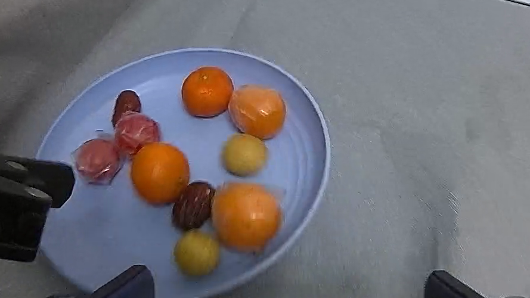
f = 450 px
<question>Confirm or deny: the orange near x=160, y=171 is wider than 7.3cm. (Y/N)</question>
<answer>N</answer>
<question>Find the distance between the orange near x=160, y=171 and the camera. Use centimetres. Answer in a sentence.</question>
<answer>Looking through the camera, the orange near x=160, y=171 is about 25.5cm away.</answer>
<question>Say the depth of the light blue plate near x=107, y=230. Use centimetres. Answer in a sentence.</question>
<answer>Looking through the camera, the light blue plate near x=107, y=230 is about 26.3cm away.</answer>
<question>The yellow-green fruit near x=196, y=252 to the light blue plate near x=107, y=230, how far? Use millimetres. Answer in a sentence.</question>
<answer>The real-world distance between the yellow-green fruit near x=196, y=252 and the light blue plate near x=107, y=230 is approximately 71mm.</answer>
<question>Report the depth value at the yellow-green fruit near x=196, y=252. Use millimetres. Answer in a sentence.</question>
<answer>The yellow-green fruit near x=196, y=252 lies at roughly 235mm from the camera.</answer>
